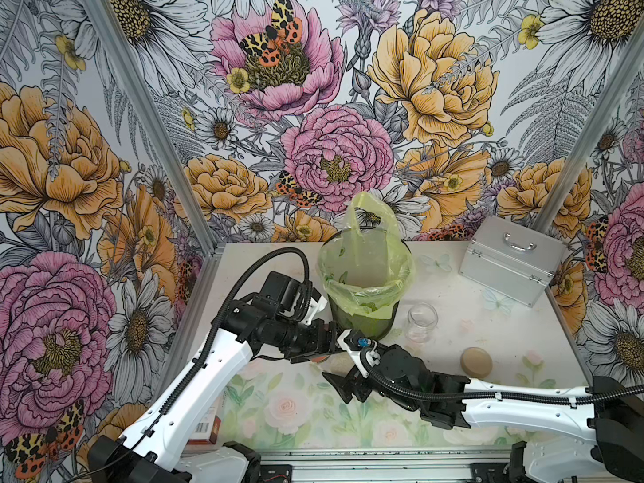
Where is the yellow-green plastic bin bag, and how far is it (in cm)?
(367, 266), 98.7 cm
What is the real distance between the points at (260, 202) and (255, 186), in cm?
6.8
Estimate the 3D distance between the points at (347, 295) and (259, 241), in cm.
64.5
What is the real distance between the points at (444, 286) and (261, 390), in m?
0.652
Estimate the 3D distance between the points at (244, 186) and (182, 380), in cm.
78.5
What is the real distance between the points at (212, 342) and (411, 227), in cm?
89.2
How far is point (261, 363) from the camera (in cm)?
94.9
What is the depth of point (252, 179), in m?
1.070
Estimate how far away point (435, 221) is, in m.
1.203
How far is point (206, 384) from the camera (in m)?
0.452
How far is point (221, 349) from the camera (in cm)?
48.0
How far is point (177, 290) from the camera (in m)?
1.062
